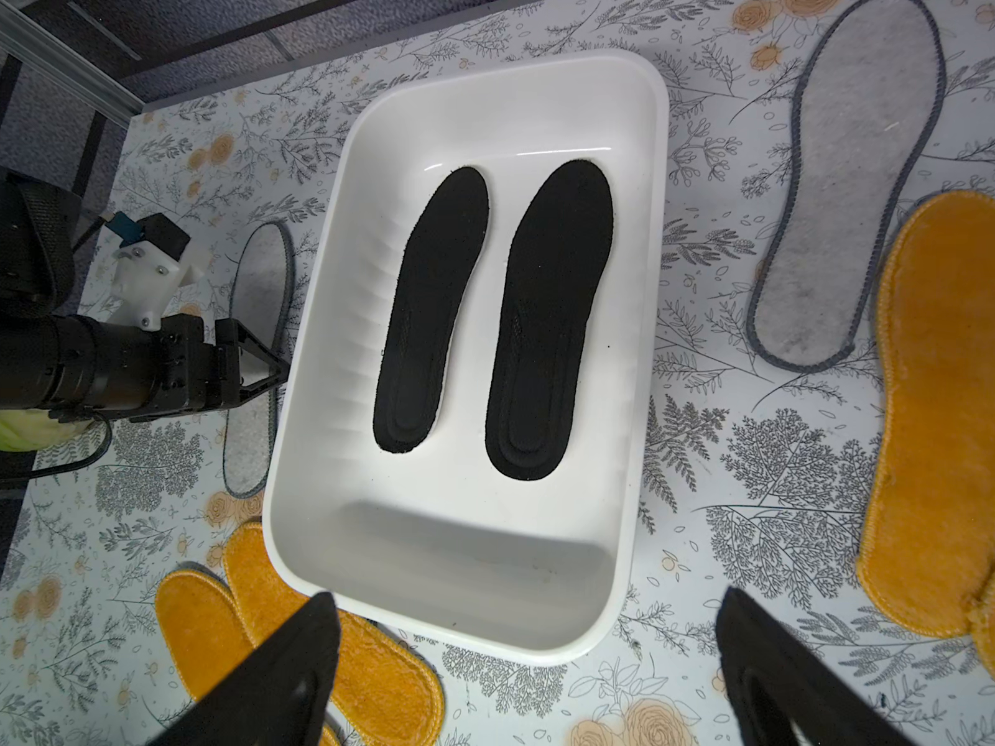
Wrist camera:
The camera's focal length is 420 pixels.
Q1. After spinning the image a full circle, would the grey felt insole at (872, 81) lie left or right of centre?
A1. right

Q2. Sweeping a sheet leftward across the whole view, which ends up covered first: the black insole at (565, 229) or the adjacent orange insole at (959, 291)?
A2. the adjacent orange insole

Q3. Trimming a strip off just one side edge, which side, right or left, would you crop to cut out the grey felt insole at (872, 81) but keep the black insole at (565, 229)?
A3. right

